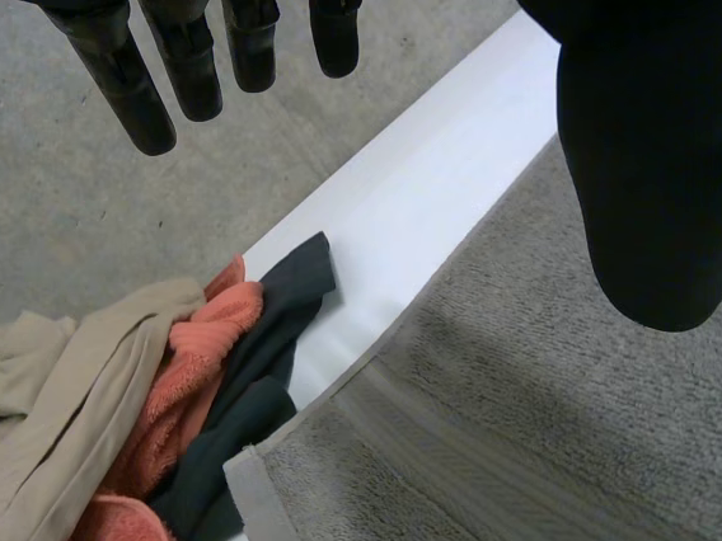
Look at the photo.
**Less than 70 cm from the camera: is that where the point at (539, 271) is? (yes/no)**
Yes

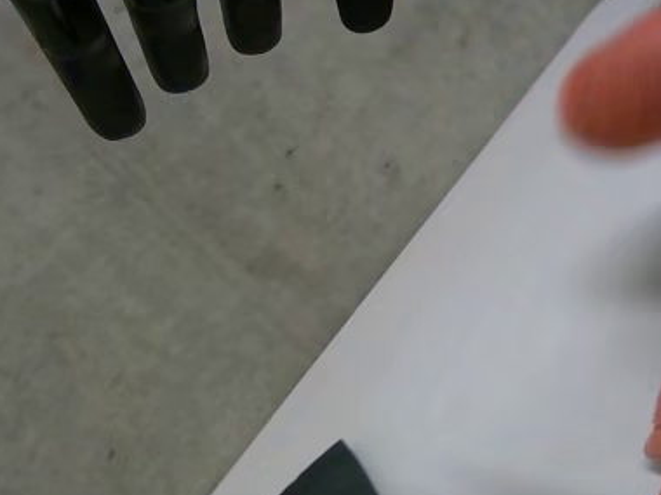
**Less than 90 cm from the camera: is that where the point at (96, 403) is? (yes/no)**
Yes

